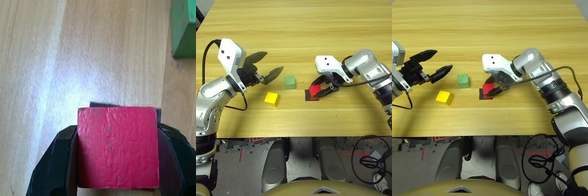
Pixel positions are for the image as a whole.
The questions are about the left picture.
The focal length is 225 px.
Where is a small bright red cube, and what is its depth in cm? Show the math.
Location: (117, 147)
Edge pixels: (117, 107), (118, 187)
Size in pixels = √((118 - 117)² + (187 - 107)²) = 80 px
Physical size ≈ 4.1 cm
Depth = focal length × physical size / size in pixels = 225 × 4.1 / 80 = 11.5 cm
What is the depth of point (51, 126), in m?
0.157
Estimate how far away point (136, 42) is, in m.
0.163
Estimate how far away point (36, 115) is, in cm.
15.9
